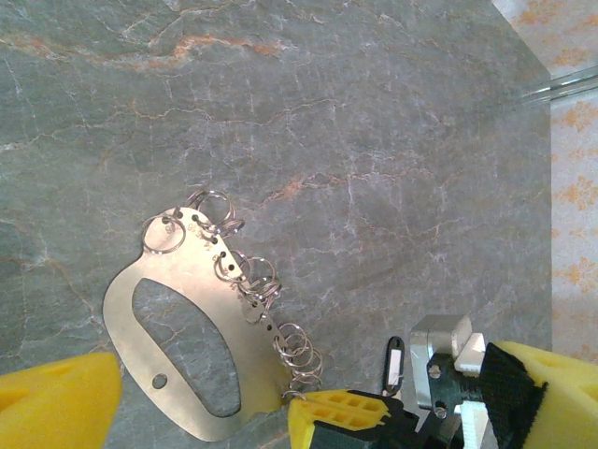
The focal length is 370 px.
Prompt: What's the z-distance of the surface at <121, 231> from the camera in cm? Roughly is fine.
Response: 19 centimetres

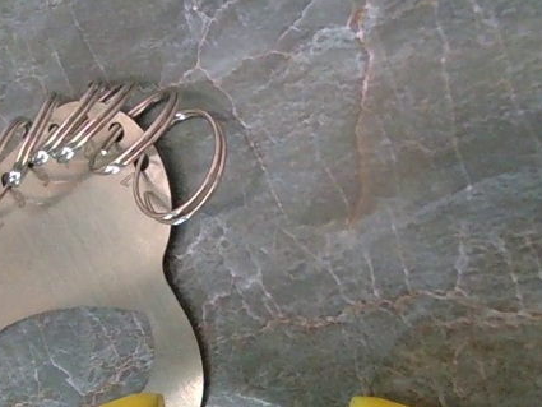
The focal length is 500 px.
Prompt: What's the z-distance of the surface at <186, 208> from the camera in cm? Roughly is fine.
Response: 10 centimetres

